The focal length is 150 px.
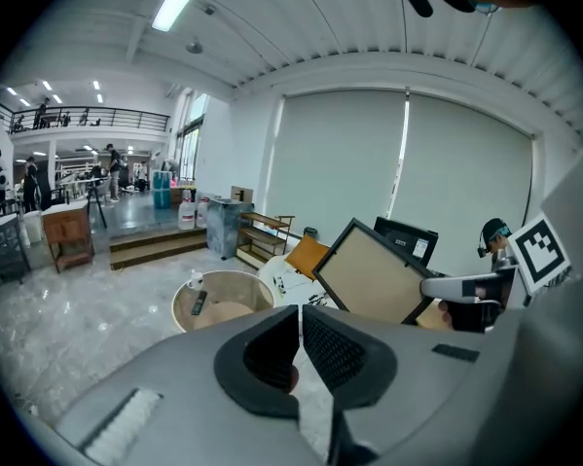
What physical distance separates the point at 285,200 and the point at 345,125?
1298 mm

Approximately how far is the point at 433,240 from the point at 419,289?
2.769 feet

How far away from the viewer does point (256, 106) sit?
191.3 cm

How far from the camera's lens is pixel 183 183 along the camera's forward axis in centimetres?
338.5

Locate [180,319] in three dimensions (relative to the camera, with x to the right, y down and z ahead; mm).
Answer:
(-586, 453, 605)

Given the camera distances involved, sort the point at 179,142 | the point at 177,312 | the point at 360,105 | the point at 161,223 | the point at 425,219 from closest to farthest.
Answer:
1. the point at 177,312
2. the point at 425,219
3. the point at 360,105
4. the point at 161,223
5. the point at 179,142

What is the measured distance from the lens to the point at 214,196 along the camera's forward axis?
107.93 inches

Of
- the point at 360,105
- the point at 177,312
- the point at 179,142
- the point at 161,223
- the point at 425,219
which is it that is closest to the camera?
the point at 177,312

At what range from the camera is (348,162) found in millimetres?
1579

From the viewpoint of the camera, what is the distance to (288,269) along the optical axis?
5.187ft

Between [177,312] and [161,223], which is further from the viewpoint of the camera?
[161,223]

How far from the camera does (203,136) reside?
2859 millimetres

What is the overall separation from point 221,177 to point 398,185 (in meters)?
2.859

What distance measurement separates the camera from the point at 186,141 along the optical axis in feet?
13.645

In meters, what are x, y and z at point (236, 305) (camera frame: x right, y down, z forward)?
(-0.437, 0.572, 1.049)

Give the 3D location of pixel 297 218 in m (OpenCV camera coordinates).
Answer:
(0.083, -0.210, 2.094)

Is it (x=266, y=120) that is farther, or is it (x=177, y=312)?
(x=266, y=120)

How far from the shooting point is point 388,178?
1372 mm

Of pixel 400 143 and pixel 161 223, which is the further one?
pixel 161 223

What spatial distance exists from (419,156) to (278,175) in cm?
182.6

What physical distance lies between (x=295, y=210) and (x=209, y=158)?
7.749 ft

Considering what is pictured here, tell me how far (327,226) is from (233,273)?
1280mm

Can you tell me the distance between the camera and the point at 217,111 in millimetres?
2467
